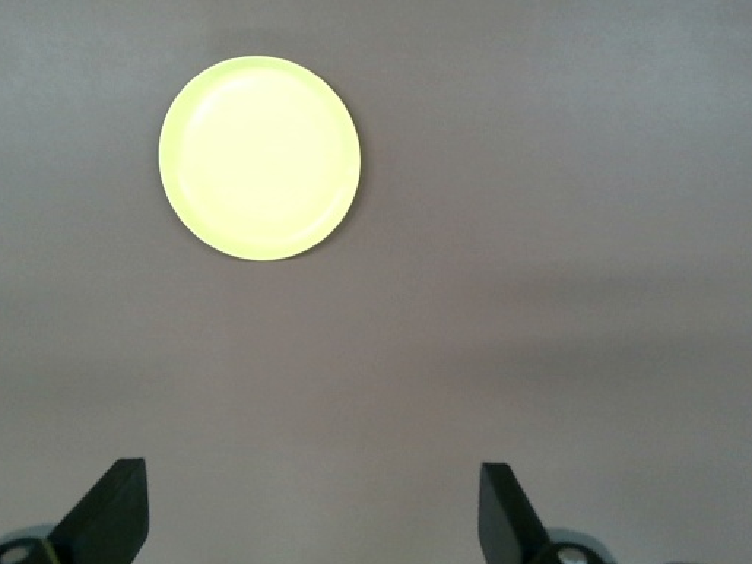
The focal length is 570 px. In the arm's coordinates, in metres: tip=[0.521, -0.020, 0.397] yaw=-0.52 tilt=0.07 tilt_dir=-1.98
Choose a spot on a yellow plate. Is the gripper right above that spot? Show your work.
Yellow plate: at (257, 143)
Where the gripper would land: (338, 256)
Gap right in the image ≈ -0.073 m
Gap up in the image ≈ 0.110 m
Image right, in the arm's axes = (cos(yaw), sin(yaw)) = (cos(-0.52), sin(-0.52)) = (0.868, -0.497)
Image up, in the arm's axes = (-sin(yaw), cos(yaw)) = (0.497, 0.868)
Move = gap right · image right + gap up · image up = -0.073 · (0.868, -0.497) + 0.110 · (0.497, 0.868) = (-0.009, 0.132) m
Target = tip + move = (0.521, -0.020) + (-0.009, 0.132) = (0.512, 0.112) m
Length of the move = √((-0.009)² + 0.132²) = 0.132 m
Lined up (within 0.02 m)? 0.132 ≥ 0.02, so no
